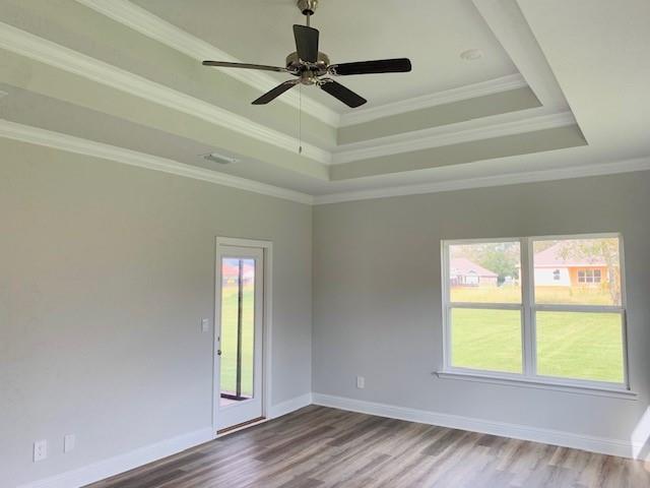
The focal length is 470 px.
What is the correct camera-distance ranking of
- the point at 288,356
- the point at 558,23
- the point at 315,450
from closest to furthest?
1. the point at 558,23
2. the point at 315,450
3. the point at 288,356

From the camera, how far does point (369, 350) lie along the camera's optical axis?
225 inches

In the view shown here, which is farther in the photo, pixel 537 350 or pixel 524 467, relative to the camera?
pixel 537 350

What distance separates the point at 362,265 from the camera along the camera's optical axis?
5.88 meters

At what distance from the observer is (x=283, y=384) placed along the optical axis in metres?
5.70

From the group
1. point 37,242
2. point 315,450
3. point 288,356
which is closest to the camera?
point 37,242

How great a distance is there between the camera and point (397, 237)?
18.5ft

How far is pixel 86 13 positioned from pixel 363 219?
3.83 meters

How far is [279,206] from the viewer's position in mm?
5770

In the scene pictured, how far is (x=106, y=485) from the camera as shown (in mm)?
3658

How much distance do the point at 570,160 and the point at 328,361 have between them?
3596mm

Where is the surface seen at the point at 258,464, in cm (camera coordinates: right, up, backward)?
(-59, -194, -415)

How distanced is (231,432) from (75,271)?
7.77ft

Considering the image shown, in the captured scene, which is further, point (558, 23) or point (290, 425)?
point (290, 425)

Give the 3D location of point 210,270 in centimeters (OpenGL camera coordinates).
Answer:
(-117, -28, -482)

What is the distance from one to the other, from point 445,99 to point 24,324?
387 centimetres

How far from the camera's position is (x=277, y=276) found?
568 centimetres

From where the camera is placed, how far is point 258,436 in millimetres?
4859

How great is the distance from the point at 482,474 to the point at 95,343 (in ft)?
11.0

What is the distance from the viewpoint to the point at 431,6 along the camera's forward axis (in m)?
2.88

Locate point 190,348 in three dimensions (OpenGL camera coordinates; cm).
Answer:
(-130, -101, -456)

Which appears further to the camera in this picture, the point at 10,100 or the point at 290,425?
the point at 290,425

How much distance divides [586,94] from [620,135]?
1076mm
